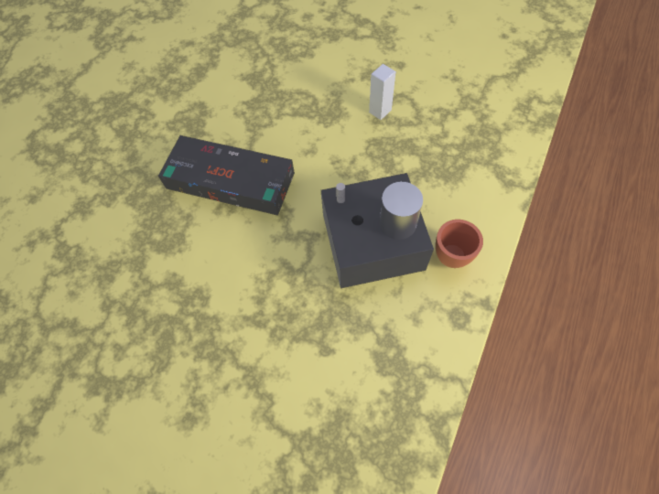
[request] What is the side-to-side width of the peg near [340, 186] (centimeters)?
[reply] 1
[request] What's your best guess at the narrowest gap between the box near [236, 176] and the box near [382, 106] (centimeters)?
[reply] 14
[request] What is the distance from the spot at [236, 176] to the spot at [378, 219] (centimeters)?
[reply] 19
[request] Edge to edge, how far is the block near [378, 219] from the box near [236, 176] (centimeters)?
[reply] 5
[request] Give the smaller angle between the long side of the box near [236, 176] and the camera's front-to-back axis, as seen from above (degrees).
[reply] 69
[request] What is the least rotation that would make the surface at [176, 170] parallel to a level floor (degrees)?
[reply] 0
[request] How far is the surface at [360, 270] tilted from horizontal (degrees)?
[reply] 90
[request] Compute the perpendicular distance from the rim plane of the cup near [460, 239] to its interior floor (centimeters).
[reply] 4
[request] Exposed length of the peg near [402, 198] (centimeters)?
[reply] 5
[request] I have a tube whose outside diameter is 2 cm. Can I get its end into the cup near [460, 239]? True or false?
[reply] true
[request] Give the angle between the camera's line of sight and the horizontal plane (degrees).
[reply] 64
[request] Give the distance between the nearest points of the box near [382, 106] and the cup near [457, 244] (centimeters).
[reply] 19
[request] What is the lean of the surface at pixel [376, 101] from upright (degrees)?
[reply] 0
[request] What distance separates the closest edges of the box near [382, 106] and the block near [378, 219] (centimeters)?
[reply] 13
